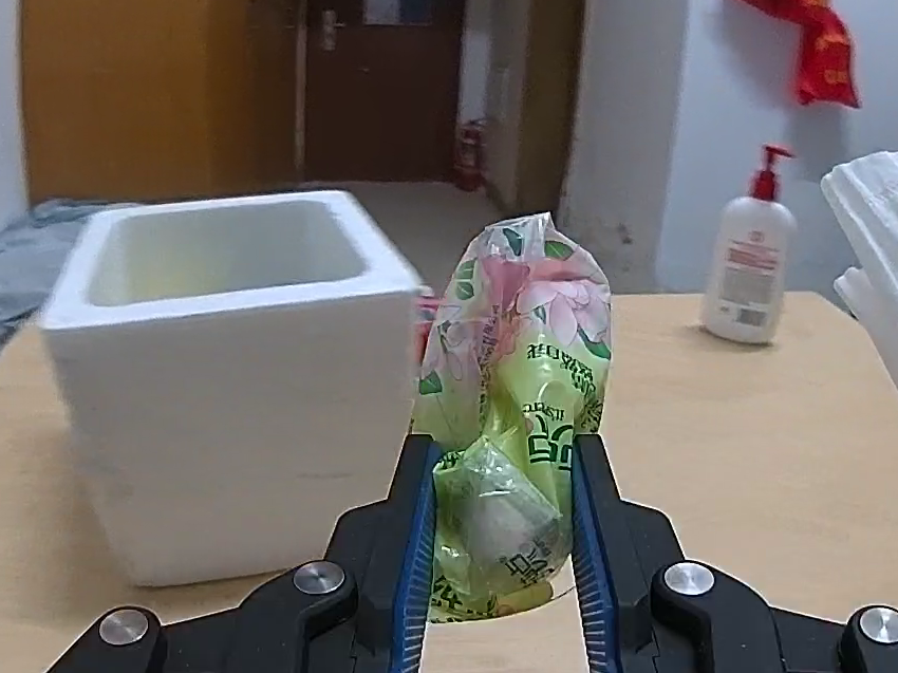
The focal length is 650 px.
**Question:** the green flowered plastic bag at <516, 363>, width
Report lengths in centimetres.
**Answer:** approximately 3.1 centimetres

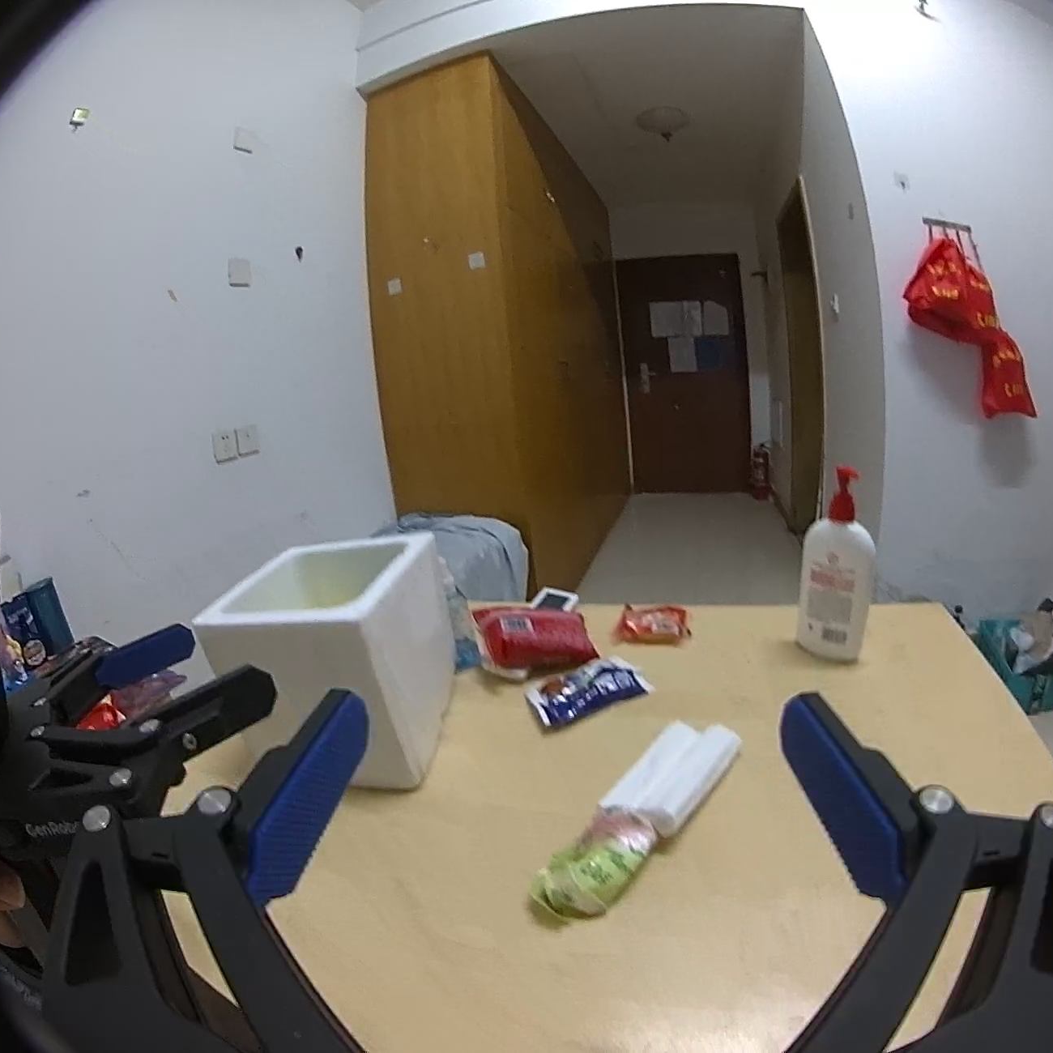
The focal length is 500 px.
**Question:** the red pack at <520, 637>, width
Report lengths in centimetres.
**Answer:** approximately 6.1 centimetres

